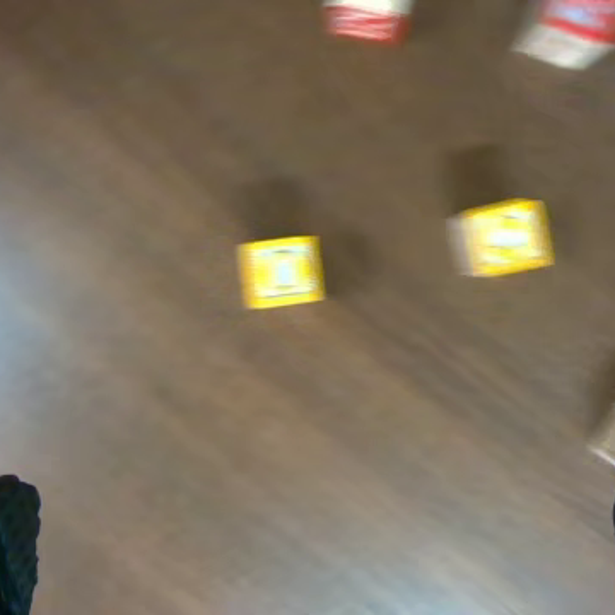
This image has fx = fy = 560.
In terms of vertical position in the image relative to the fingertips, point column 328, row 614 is further down.
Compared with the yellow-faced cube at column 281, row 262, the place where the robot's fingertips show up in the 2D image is lower.
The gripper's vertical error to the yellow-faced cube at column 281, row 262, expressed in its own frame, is 21 mm down.
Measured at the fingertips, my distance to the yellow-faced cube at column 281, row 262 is 170 mm.
